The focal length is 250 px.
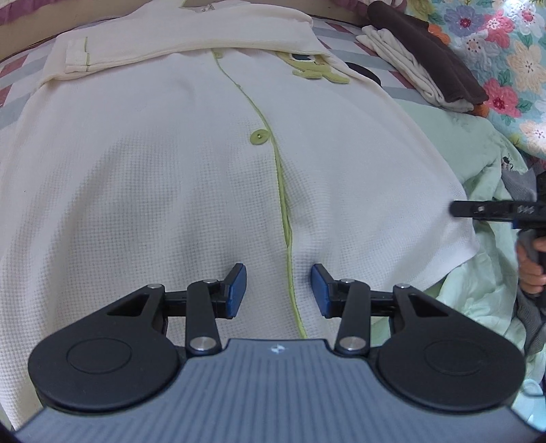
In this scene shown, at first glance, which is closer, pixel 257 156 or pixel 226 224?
pixel 226 224

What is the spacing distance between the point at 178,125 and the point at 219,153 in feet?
0.153

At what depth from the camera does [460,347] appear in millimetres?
47

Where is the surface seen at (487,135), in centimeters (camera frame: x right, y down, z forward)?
(53.4, -19.0, 44.8)

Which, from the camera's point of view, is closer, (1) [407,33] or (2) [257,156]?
(2) [257,156]

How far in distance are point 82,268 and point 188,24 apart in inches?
15.58

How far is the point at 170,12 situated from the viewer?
332 millimetres

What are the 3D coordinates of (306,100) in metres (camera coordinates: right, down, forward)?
(0.037, -0.132, 0.281)

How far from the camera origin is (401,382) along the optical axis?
4.1 centimetres

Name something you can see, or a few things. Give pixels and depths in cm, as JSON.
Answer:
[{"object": "green button", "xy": [259, 138], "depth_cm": 20.0}]

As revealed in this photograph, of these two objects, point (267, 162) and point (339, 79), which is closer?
point (267, 162)

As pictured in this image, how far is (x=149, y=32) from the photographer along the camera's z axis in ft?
0.938

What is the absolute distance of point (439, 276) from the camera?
0.200 m

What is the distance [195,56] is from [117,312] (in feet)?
1.081

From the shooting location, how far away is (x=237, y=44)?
322mm

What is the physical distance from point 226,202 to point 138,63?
0.843 feet

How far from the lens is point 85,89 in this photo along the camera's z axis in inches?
8.46

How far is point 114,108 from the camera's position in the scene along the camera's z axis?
0.665 feet
